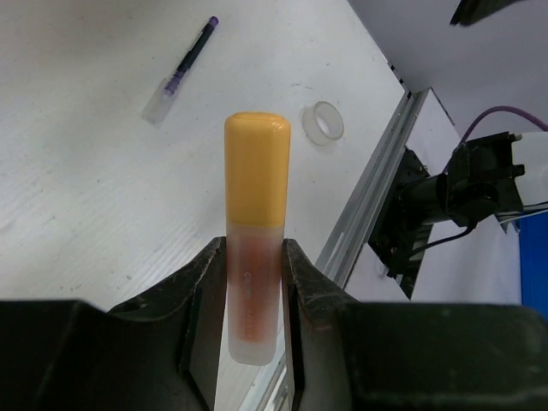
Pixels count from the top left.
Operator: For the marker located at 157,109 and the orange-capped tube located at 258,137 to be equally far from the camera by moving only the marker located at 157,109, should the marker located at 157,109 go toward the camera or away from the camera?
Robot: toward the camera
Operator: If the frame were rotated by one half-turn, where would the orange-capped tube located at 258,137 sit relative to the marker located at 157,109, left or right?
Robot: left
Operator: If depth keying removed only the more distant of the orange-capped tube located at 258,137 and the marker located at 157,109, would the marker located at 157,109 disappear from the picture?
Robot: yes
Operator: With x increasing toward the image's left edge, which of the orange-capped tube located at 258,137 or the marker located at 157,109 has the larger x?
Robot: the marker
